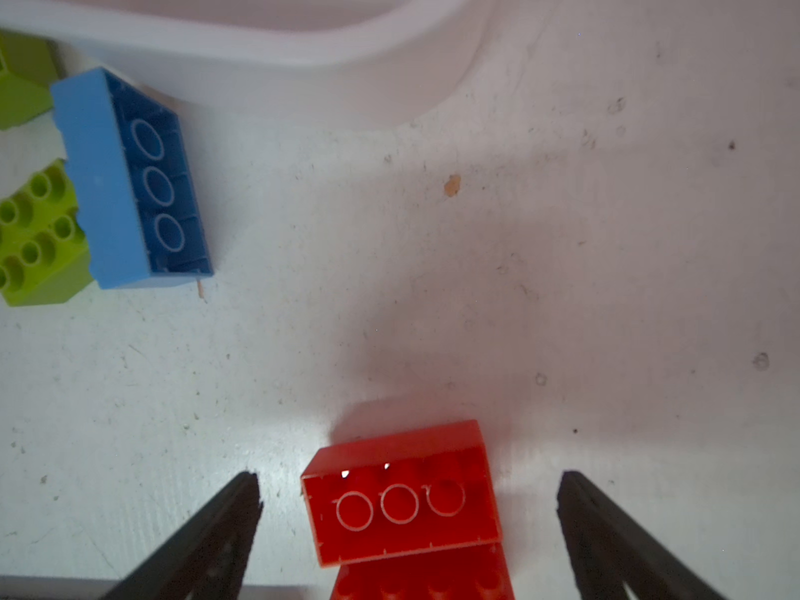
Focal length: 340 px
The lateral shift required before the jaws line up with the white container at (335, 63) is 0.012 m to the left.
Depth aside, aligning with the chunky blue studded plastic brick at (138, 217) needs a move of 0.084 m to the left and 0.060 m up.
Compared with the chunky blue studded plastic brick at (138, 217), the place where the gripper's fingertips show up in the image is lower.
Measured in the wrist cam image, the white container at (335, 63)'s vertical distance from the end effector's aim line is 0.096 m up.
